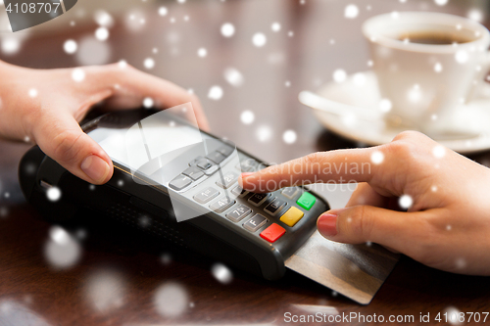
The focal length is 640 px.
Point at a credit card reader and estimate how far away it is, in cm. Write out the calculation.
Position in the image: (180, 192)
Opposite edges: (30, 151), (313, 230)
Apparent span = √((313 - 30)² + (230 - 151)²) = 294 px
True span ≈ 16.0 cm
Depth = focal length × true span / apparent span = 640 × 16.0 / 294 = 34.8 cm
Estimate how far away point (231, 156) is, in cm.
38.9
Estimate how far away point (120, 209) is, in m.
0.351
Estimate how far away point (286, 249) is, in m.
0.332
